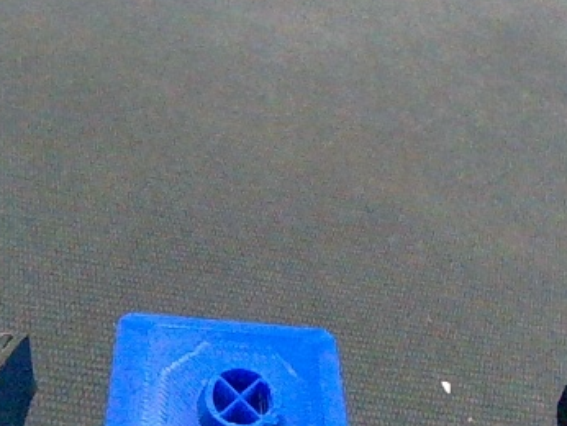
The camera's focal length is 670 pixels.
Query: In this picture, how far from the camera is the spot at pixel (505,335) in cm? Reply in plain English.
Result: Roughly 24 cm from the viewpoint.
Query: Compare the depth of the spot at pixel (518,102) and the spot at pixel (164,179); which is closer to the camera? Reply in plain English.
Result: The spot at pixel (164,179), I think.
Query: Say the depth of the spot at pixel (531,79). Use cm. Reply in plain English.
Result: The camera is 40 cm from the spot at pixel (531,79).
